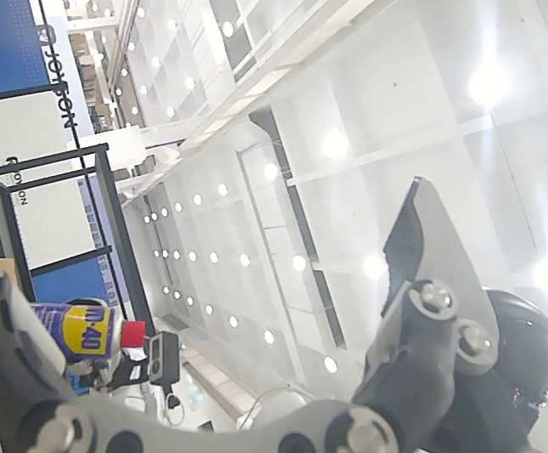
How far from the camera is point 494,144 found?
355.6 cm

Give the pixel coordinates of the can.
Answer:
(79, 328)

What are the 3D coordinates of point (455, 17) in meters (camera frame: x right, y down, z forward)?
(1.589, -1.796, 3.491)

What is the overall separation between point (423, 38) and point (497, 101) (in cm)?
88.6

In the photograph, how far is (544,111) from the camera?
3.172 metres

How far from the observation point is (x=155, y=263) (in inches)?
250.11

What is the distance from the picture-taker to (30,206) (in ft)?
9.546

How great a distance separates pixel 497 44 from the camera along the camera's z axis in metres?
3.287

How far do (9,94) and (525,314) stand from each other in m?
3.478

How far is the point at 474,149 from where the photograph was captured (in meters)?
3.697

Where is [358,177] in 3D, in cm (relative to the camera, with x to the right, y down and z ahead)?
(93.5, -55.3, 467.7)

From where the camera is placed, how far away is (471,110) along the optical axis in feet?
11.899

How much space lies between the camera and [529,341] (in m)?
0.658

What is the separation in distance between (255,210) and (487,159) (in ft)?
9.724
